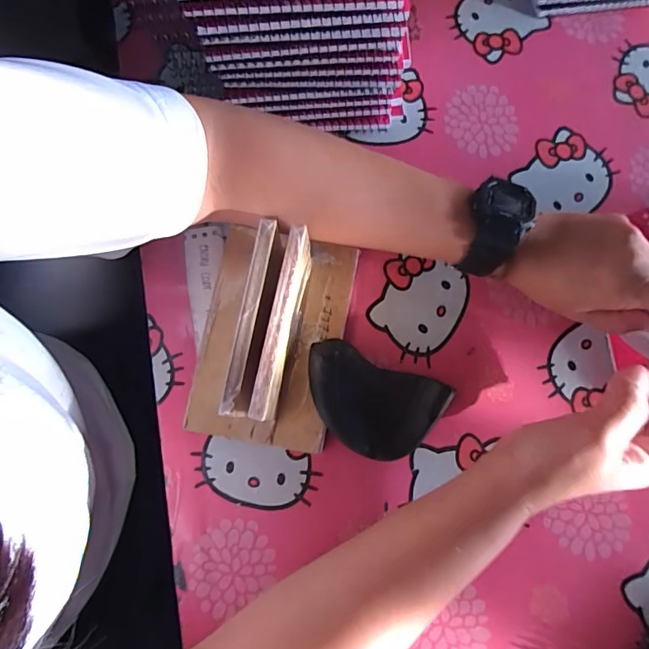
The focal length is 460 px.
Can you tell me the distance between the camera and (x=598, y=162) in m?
0.389

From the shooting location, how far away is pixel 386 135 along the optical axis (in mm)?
393

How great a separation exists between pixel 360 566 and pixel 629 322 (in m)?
0.239

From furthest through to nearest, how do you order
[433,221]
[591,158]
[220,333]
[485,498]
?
[591,158] → [220,333] → [433,221] → [485,498]

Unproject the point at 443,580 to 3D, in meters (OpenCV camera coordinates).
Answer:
(0.067, 0.144, 0.261)

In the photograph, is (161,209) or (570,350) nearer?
(161,209)

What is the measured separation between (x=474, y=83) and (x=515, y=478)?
330 millimetres

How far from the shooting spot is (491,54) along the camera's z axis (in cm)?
41.1

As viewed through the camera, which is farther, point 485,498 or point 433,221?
point 433,221

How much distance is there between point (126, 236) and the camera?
0.281 m

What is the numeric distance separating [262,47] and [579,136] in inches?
10.75

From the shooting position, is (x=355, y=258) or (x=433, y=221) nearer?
(x=433, y=221)

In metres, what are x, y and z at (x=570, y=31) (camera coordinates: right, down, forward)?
(0.221, -0.263, 0.416)

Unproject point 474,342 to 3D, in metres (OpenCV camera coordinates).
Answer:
(0.117, 0.014, 0.362)

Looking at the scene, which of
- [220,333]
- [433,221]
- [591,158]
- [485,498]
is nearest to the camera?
[485,498]

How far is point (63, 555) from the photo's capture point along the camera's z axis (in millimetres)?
276

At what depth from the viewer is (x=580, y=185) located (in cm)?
38.6

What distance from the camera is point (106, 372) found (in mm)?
455

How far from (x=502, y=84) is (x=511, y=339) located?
0.742ft

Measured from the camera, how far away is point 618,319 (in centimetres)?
31.3

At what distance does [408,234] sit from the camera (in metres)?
0.316

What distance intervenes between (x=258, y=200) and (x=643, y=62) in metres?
0.376

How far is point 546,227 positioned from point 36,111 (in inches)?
12.23
